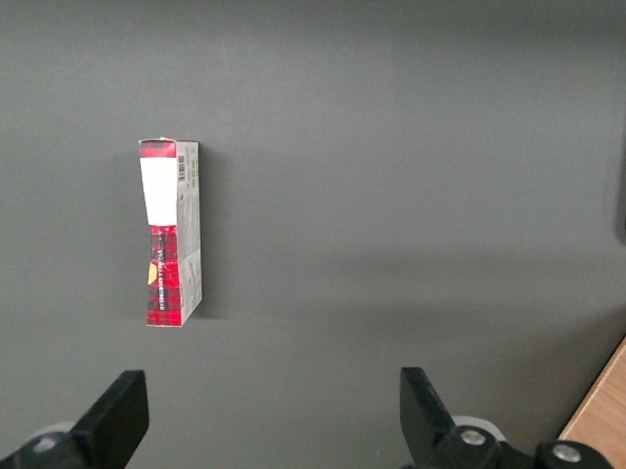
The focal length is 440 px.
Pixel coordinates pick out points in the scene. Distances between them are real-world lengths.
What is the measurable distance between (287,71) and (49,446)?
0.493 meters

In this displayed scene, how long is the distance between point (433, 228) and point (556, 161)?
0.565 feet

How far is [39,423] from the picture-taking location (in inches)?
23.77

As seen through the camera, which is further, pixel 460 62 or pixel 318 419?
pixel 318 419

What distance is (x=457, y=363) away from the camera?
23.61 inches

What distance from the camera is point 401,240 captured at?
565 millimetres

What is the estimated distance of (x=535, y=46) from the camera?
0.523 meters

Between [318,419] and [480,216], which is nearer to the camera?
[480,216]

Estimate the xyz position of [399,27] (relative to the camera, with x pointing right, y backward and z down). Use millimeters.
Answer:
(102, -515, -245)

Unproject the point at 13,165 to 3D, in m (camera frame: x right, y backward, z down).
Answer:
(-0.376, -0.533, -0.087)

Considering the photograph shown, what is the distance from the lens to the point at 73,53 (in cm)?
51.1

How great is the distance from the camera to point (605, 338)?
0.596m

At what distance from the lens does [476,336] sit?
1.941 ft

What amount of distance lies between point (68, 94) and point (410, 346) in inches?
21.37

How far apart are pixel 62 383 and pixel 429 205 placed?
0.554 m

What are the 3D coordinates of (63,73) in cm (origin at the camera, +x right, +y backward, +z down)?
(-30.2, -51.5, -19.5)

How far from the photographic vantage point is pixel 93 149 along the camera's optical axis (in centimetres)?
53.1

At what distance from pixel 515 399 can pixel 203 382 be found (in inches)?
17.19

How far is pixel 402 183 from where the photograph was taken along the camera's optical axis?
21.68 inches

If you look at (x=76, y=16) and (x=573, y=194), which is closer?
(x=76, y=16)

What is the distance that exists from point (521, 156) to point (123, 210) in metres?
0.507
